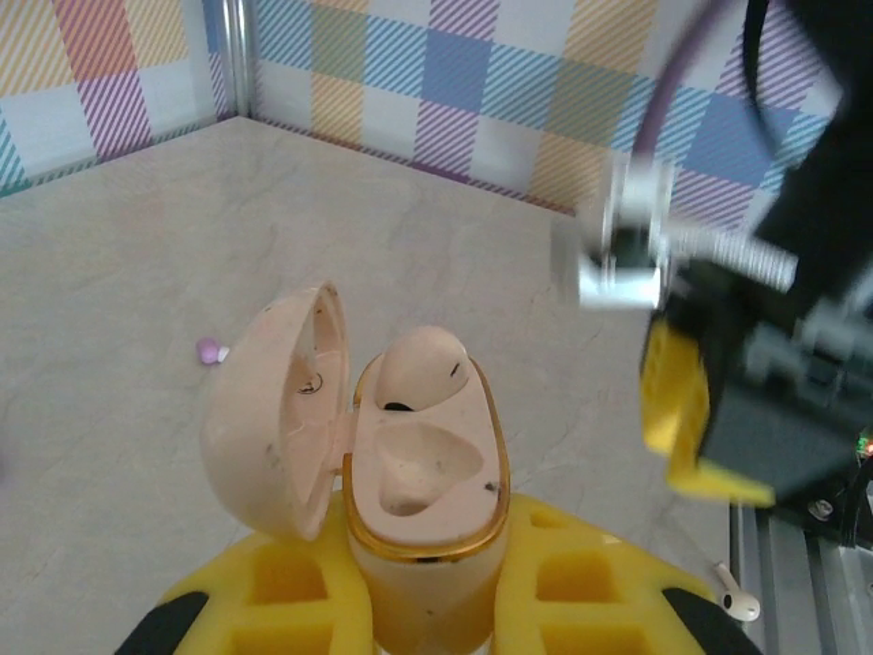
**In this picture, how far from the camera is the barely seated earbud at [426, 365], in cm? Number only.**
8.6

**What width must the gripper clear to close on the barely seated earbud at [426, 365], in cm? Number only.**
1.4

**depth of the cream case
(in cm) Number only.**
7.8

